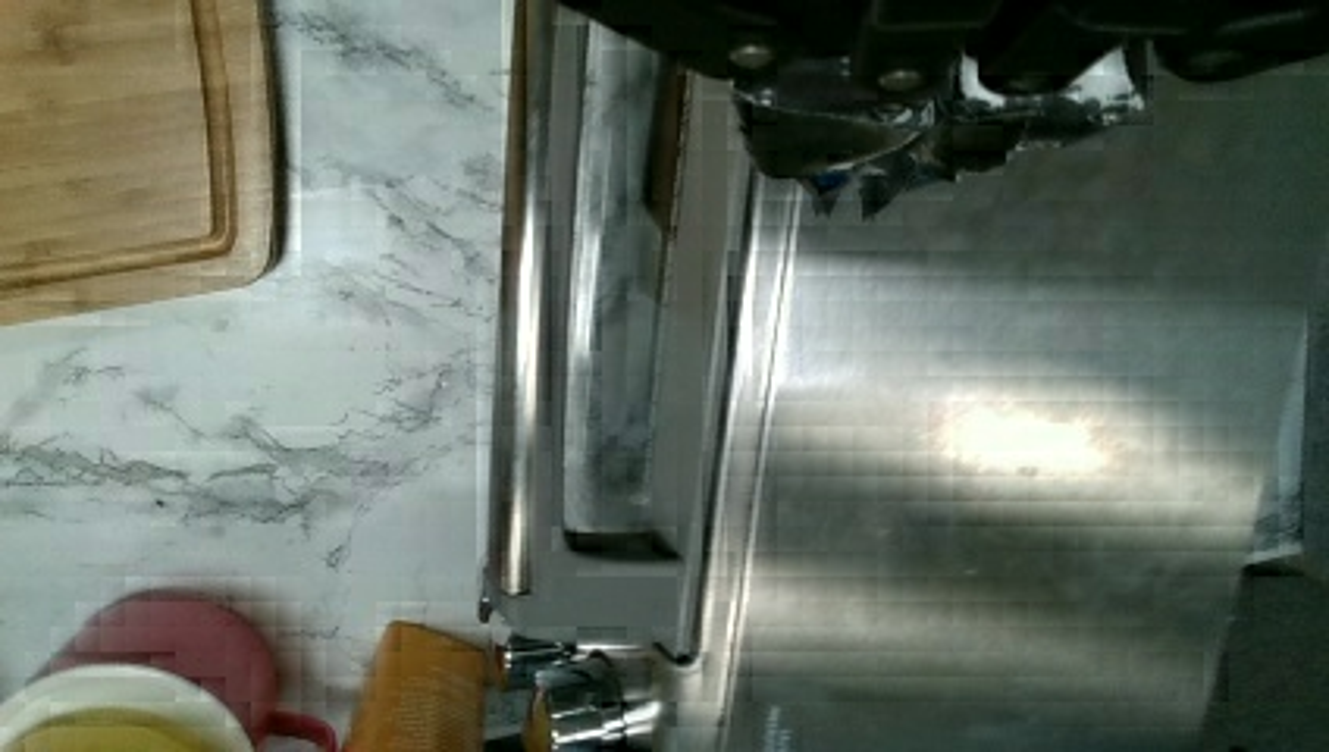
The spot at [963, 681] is 20.9 cm above the work surface.
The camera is 46.1 cm above the work surface.
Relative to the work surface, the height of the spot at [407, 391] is 0.0 cm.
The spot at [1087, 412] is 20.9 cm above the work surface.
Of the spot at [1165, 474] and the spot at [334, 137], the spot at [1165, 474] is higher.
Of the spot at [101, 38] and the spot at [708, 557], the spot at [101, 38] is lower.
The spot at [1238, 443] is 21.0 cm above the work surface.
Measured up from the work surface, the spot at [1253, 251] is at 20.9 cm.
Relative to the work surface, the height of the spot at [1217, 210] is 20.8 cm.
